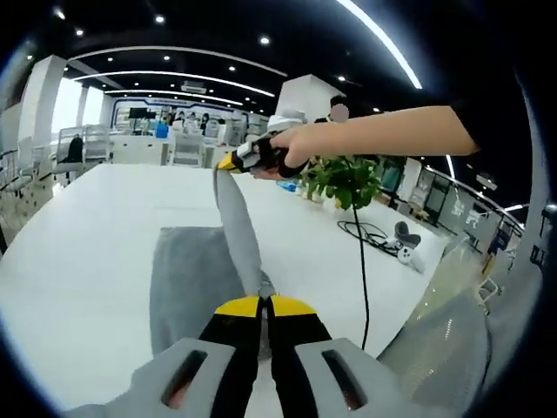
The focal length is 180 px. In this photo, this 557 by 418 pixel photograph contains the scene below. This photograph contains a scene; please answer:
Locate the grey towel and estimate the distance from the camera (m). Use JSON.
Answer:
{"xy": [187, 279], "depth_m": 0.289}

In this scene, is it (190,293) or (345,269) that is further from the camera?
(345,269)

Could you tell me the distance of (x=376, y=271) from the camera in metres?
0.464

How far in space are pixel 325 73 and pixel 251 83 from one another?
2419 millimetres

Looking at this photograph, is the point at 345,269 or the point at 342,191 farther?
the point at 342,191

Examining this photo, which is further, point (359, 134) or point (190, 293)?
point (190, 293)

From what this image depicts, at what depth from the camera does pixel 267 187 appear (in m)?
1.011

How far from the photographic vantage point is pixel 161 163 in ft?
7.542

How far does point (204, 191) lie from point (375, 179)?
0.756 meters

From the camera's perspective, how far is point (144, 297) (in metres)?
0.216

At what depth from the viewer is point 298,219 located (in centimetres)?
68.5

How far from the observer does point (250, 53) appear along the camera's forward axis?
2729 mm

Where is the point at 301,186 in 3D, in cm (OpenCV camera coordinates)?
(15.9, -13.5, 99.3)

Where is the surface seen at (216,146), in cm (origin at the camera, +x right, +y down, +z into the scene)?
(-88.3, -102.2, 269.7)

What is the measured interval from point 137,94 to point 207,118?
2.967 meters

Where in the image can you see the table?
(78, 261)

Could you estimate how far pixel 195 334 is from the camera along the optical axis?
0.642 ft

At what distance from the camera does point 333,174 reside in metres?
0.773

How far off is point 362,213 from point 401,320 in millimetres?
843
